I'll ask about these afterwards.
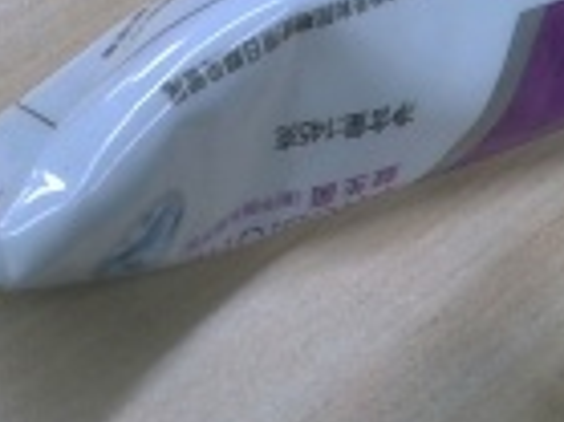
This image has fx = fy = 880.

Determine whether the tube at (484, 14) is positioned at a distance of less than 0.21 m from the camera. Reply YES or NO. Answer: YES
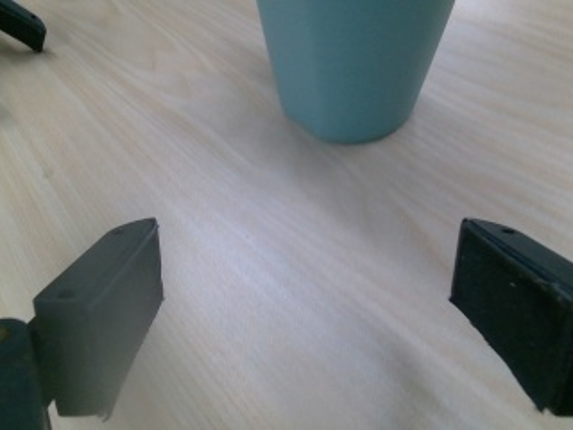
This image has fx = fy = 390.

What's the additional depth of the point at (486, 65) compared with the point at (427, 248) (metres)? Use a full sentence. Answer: The extra depth of the point at (486, 65) over the point at (427, 248) is 0.063 m.
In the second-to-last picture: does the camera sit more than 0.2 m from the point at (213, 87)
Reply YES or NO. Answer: NO
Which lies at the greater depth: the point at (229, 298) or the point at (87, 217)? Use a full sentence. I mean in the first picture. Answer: Depth comparison of the point at (229, 298) and the point at (87, 217): the farther is the point at (229, 298).
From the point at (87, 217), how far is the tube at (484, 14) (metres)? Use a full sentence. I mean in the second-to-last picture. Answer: A straight line from the point at (87, 217) to the tube at (484, 14) would be 0.052 m long.
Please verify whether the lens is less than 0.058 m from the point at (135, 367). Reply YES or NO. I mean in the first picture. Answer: NO
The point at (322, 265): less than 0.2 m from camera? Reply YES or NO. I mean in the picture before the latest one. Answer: YES
